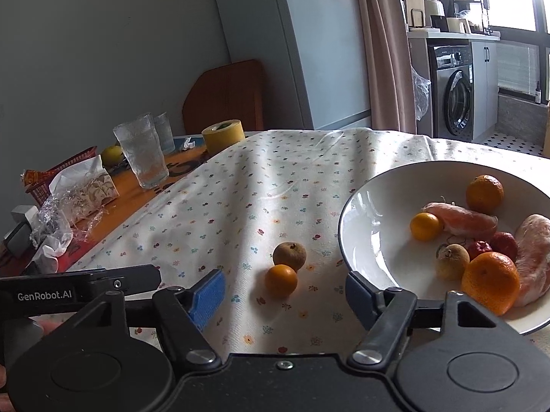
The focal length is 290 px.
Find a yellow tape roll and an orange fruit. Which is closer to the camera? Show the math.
Yellow tape roll: pixel (222, 135), depth ≈ 50.4 cm
Orange fruit: pixel (484, 191), depth ≈ 20.6 cm
Depths: 20.6 < 50.4
Answer: orange fruit
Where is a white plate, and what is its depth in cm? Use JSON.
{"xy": [378, 247], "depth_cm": 21.6}
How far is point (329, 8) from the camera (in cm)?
84.4
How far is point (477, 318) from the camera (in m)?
0.069
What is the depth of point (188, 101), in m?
1.188
